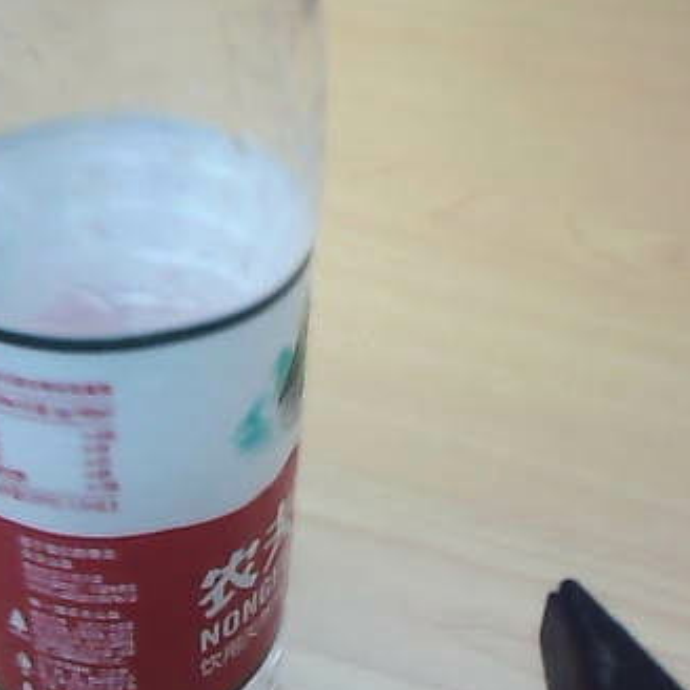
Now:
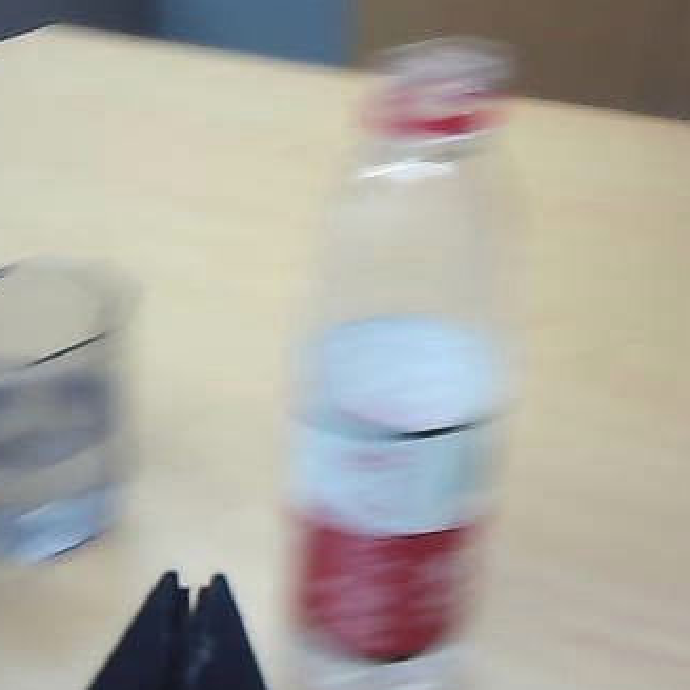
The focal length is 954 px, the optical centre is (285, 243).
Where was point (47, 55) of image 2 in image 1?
out of view
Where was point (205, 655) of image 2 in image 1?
on the gripper
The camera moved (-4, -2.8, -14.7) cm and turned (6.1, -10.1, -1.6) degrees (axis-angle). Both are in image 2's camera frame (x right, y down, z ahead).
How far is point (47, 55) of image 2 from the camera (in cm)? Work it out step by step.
In image 1: out of view, so can't triangulate
Depth by eye ≈ 108.8 cm
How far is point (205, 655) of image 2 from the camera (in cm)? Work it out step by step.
In image 1: it moves with the camera, so can't triangulate
Depth by eye ≈ 9.0 cm
